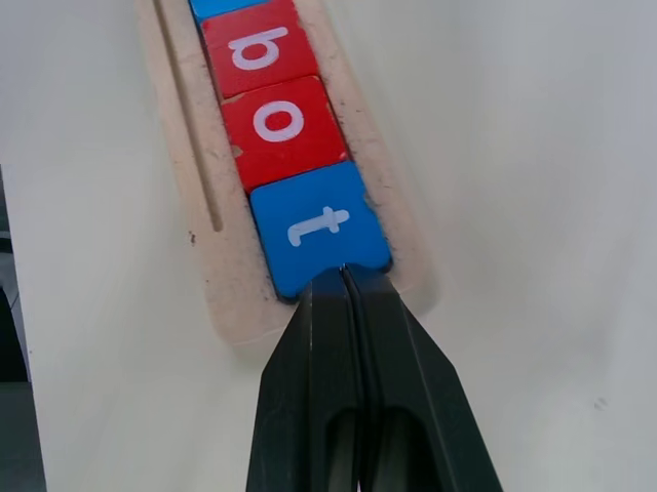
From the camera's point of view, which is nearer: the spot at (218, 325) or the spot at (372, 328)?
Answer: The spot at (372, 328)
Find the distance between the spot at (390, 248) and the camera. Roughly is fine. Spell it out.
Answer: One hundred thirteen millimetres
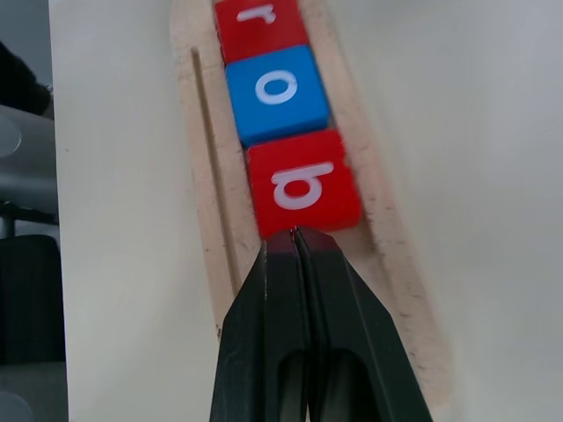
From the camera's point of view, which is nearer: the spot at (474, 342) or the spot at (259, 70)?
Answer: The spot at (474, 342)
Find the distance between the spot at (228, 281) and the camera. Roughly is fine. Spell it out.
Answer: One hundred eleven millimetres
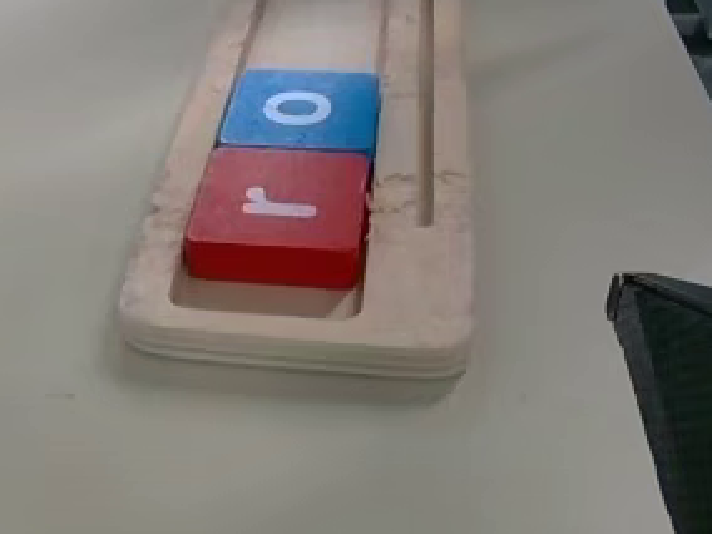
From the camera's point of view, which is nearer: the spot at (164, 94) or the spot at (352, 254)?
Answer: The spot at (352, 254)
Find the distance between the spot at (89, 261) and the camera. Roughly is fine. Spell it out.
Answer: One hundred ninety millimetres
